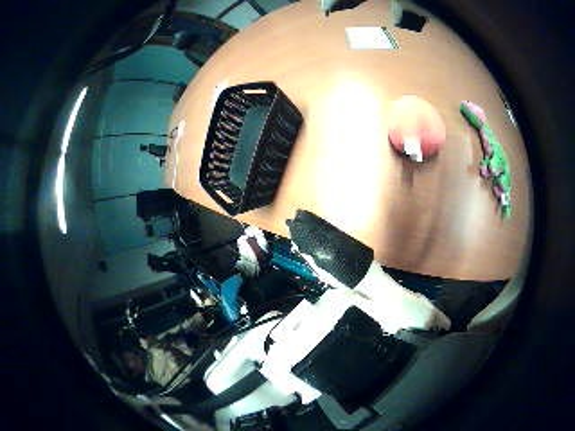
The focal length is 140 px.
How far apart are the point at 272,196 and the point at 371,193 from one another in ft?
0.917

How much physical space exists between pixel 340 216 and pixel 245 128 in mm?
468

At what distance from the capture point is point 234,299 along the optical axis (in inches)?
19.55

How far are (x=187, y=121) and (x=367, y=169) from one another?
1378 millimetres

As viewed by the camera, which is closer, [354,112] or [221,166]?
[354,112]

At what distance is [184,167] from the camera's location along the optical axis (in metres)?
0.961

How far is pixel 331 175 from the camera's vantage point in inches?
12.68

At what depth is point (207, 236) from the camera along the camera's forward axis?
2744 mm

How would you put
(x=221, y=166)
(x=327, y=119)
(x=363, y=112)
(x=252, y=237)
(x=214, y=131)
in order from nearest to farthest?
(x=363, y=112)
(x=327, y=119)
(x=214, y=131)
(x=221, y=166)
(x=252, y=237)

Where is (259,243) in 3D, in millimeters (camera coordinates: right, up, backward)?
(-219, -291, -1203)

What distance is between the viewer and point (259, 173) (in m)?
0.316

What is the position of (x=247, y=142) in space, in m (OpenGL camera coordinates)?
(-0.139, 0.262, -0.468)

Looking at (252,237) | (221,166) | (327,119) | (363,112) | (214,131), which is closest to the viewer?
(363,112)

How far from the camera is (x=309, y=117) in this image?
1.063 ft

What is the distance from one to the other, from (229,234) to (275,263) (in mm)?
1876

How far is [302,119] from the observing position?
13.19 inches

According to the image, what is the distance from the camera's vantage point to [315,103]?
305mm

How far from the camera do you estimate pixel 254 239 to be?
3.984 feet

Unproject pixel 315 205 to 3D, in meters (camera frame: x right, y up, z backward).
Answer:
(0.087, 0.016, -0.361)

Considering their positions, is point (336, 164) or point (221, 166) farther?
point (221, 166)

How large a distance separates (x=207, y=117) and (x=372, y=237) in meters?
1.003

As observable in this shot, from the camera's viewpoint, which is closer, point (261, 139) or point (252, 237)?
point (261, 139)

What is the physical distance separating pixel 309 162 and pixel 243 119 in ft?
1.149
